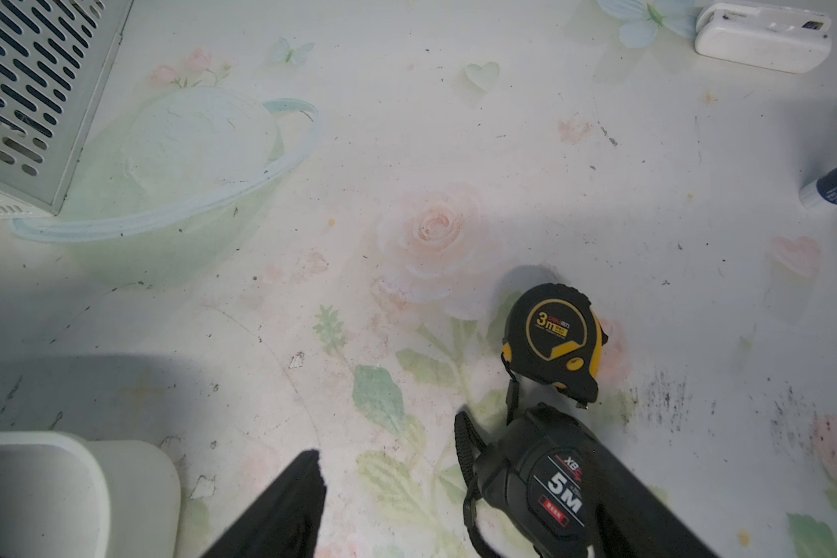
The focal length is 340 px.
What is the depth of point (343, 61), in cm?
34.1
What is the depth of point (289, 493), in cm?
7.7
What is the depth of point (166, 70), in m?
0.344
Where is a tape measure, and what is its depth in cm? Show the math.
Location: (553, 339)
Opposite edges: (539, 382), (585, 295)
Span in pixels = sqrt((585 - 539)**2 + (382 - 295)**2) = 98 px
Physical span ~ 6.2 cm
Distance = focal length * physical span / span in pixels = 340 * 6.2 / 98 = 21.5 cm
